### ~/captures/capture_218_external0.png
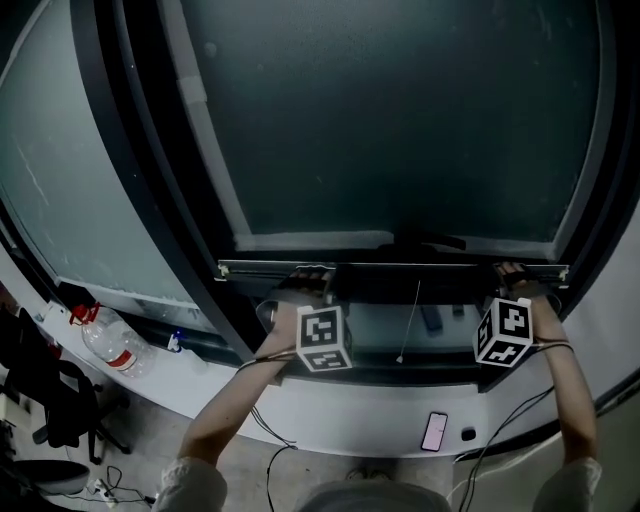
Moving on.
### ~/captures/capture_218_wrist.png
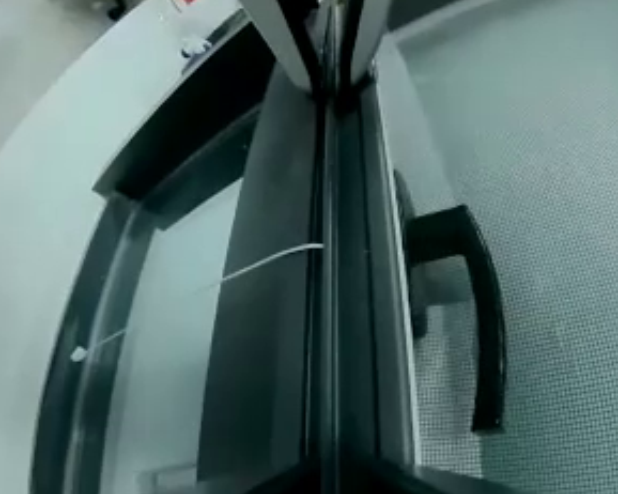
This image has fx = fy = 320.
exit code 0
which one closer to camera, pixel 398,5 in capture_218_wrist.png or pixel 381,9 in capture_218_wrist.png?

Pixel 381,9 in capture_218_wrist.png

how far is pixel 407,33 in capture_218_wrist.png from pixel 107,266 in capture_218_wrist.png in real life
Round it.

30 inches

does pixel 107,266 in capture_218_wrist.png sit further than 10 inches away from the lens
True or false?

True

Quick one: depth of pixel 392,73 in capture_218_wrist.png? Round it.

13 inches

